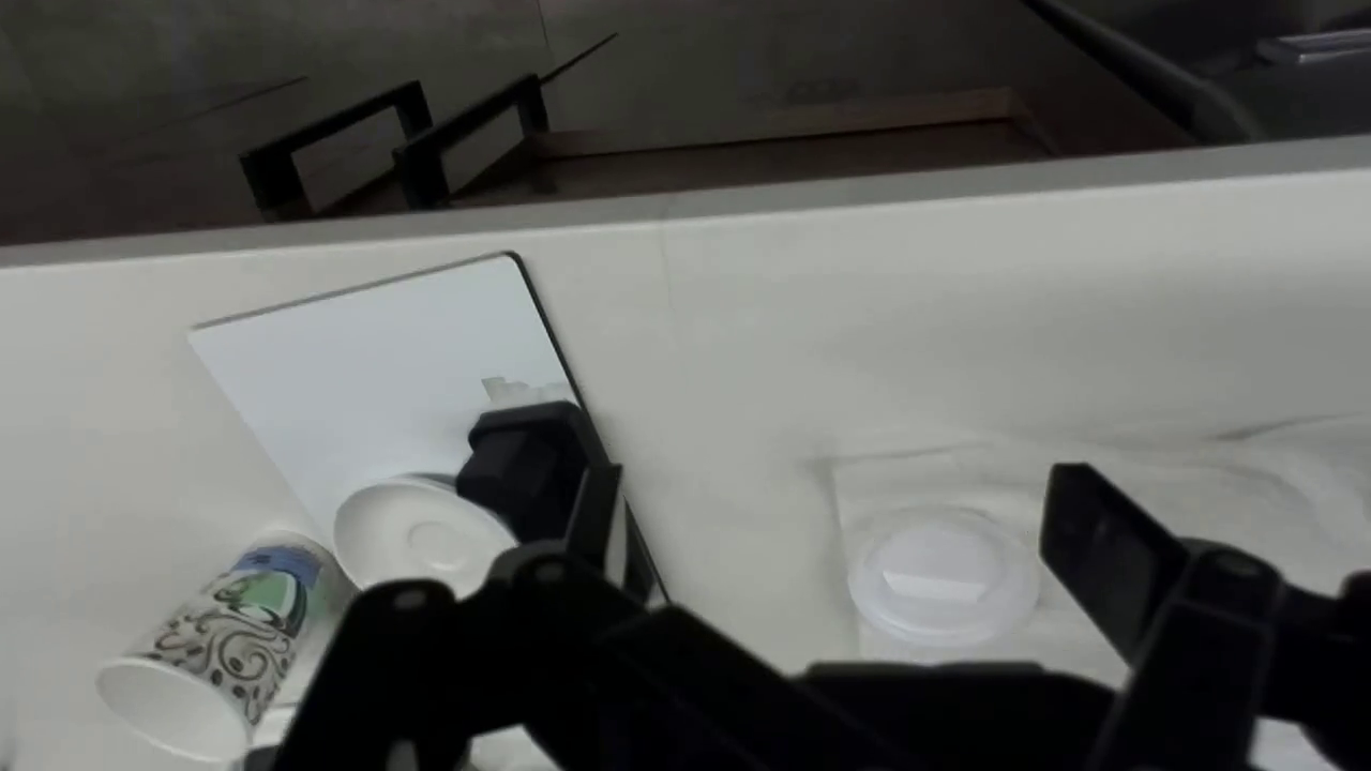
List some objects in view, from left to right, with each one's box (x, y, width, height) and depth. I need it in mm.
patterned paper cup: [96, 531, 250, 231]; 400 mm
white rectangular board: [190, 254, 383, 288]; 422 mm
white plastic lid: [333, 477, 184, 121]; 461 mm
white plastic lid: [848, 507, 192, 140]; 419 mm

